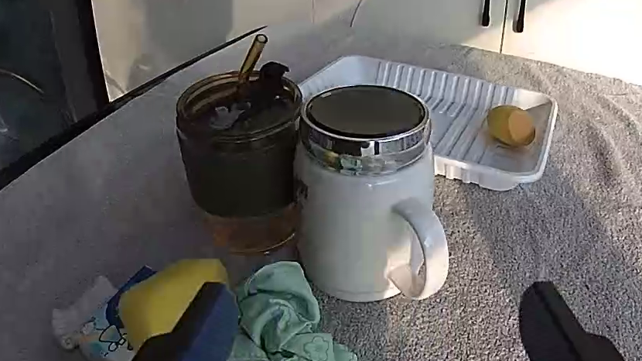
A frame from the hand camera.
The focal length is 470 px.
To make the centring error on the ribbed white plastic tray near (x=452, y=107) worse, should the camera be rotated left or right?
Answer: left
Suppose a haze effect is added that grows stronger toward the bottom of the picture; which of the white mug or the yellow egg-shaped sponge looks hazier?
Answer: the white mug
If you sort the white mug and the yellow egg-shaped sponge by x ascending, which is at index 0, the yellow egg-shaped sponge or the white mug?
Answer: the white mug
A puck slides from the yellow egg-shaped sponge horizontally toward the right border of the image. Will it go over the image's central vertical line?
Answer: no
